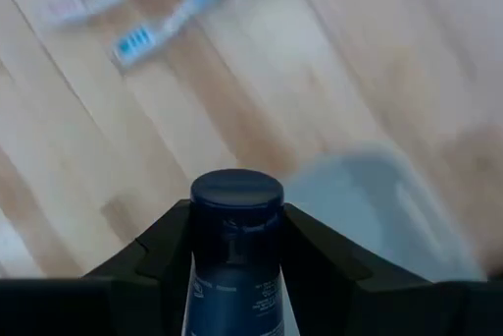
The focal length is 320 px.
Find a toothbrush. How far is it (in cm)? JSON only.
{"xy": [171, 22], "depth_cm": 26.1}
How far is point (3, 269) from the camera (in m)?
0.316
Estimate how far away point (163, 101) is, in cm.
27.1
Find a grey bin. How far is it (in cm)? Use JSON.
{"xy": [381, 203], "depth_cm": 25.2}
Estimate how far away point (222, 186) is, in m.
0.099
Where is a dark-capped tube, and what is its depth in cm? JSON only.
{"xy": [236, 248], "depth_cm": 9.0}
